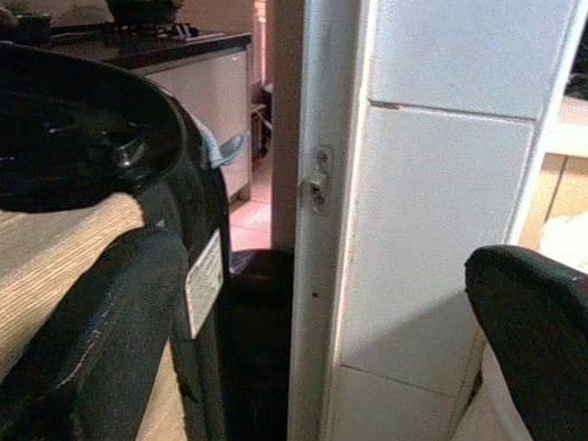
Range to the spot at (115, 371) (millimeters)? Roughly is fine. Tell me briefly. Close to 68 mm.
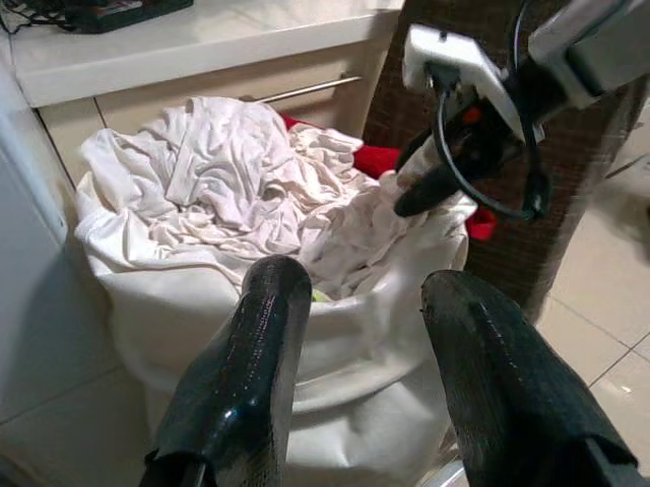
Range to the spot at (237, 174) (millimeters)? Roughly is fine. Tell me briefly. Close to 423 mm.
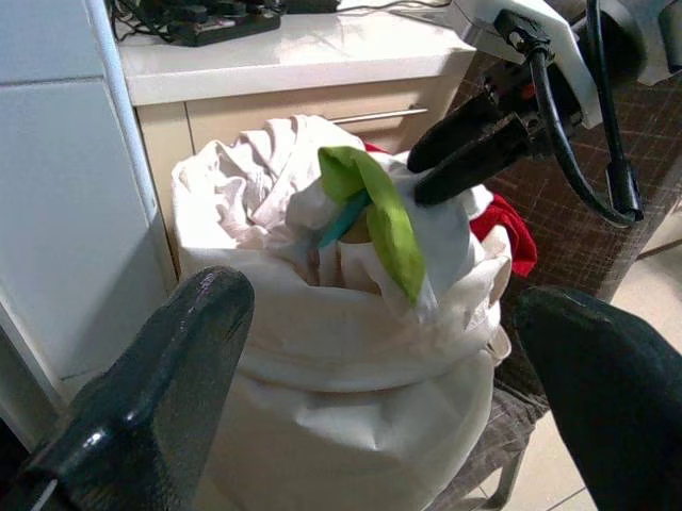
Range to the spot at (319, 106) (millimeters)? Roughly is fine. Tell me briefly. Close to 674 mm.
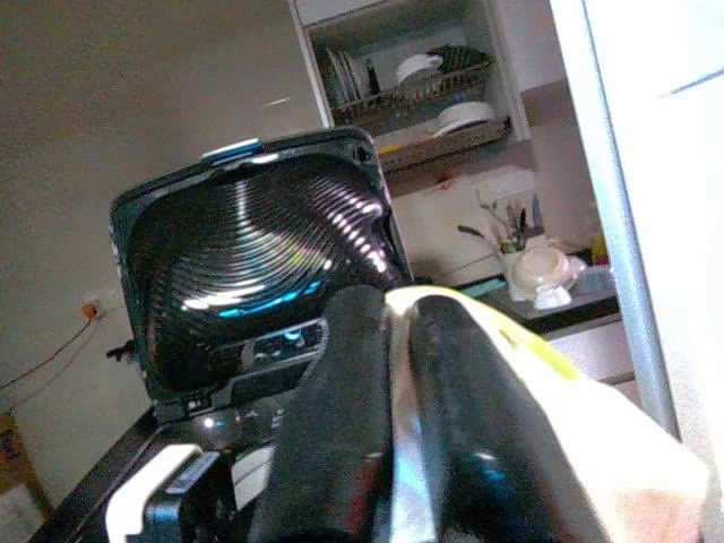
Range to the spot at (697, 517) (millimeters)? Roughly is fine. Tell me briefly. Close to 77 mm.
